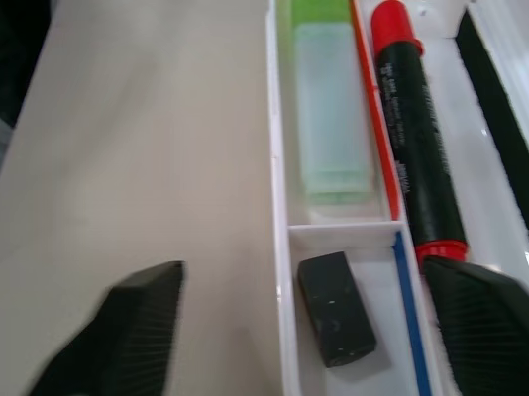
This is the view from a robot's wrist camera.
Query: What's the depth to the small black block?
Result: Around 11.7 cm.
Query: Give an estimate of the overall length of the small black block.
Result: Around 3.3 cm.
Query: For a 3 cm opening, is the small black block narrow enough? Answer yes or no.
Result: Yes.
